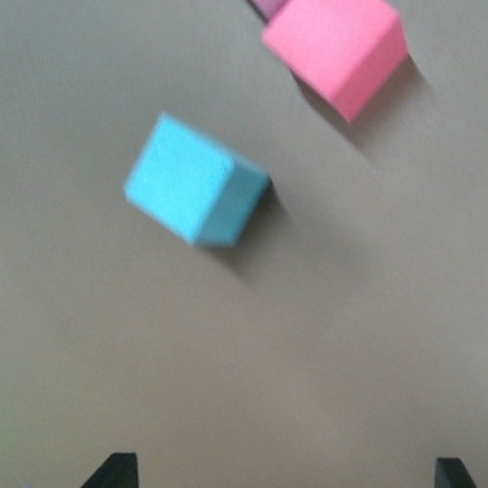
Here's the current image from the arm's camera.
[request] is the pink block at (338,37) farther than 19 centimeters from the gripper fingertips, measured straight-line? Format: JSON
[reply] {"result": true}
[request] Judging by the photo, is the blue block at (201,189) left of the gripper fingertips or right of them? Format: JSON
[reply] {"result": "left"}
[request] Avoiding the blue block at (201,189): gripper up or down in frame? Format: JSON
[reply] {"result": "down"}
